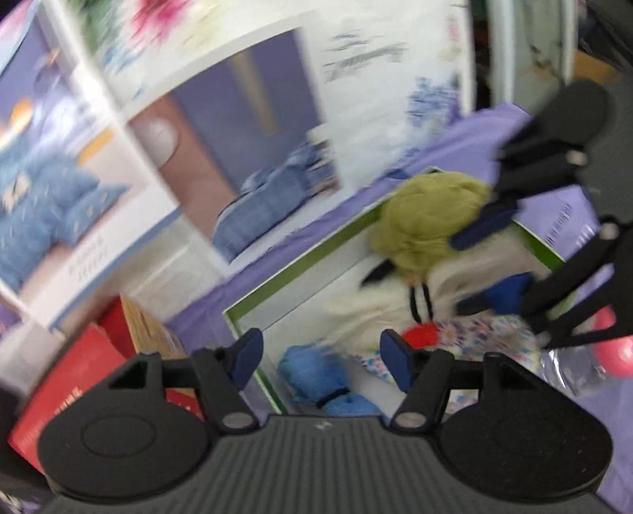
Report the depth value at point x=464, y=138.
0.42 m.
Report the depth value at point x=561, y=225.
0.30 m.
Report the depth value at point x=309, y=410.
0.25 m.
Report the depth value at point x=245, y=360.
0.11 m.
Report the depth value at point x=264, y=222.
0.34 m.
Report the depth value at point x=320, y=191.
0.36 m.
